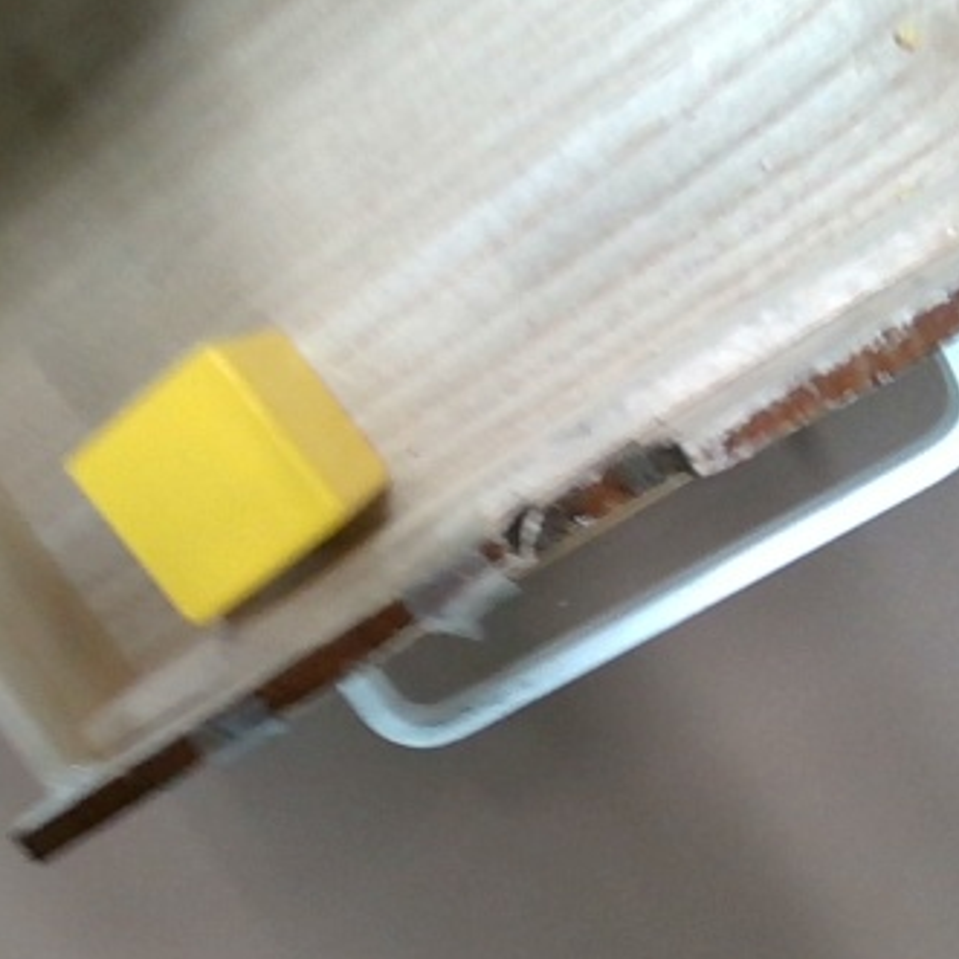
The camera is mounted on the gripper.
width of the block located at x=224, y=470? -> The real width of the block located at x=224, y=470 is roughly 65 millimeters.
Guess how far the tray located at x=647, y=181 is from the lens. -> Seen from the camera, the tray located at x=647, y=181 lies at a depth of 266 millimeters.
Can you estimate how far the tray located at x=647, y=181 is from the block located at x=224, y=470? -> The vector from the block located at x=224, y=470 to the tray located at x=647, y=181 has a length of 121 millimeters.
